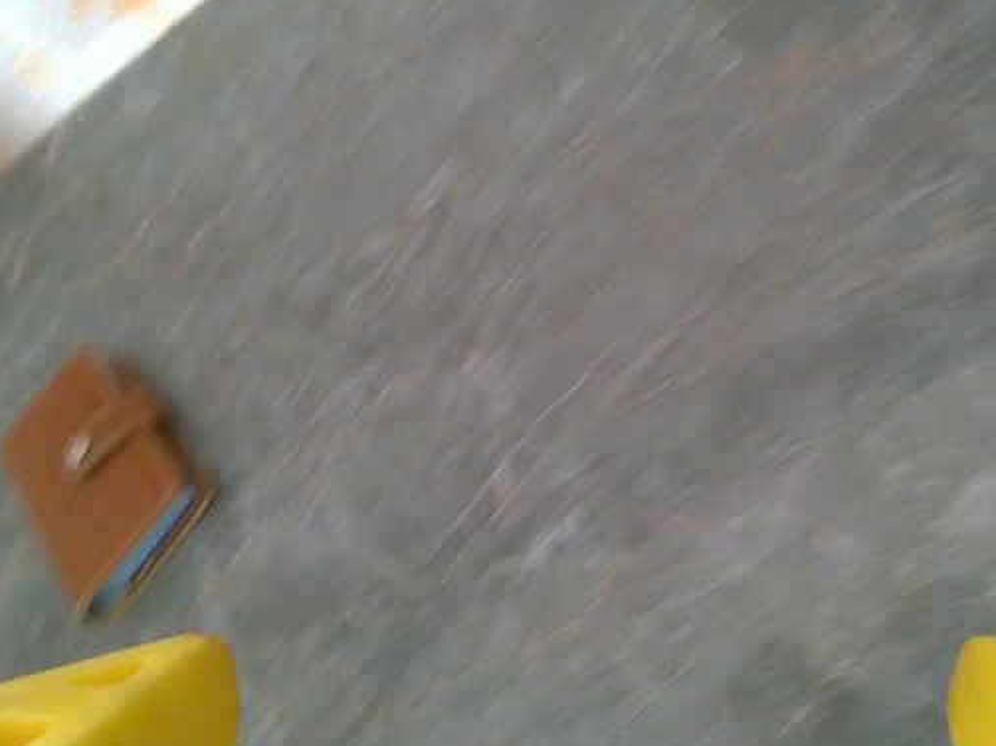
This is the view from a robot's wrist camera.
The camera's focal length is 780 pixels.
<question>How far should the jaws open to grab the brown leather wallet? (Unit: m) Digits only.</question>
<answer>0.073</answer>
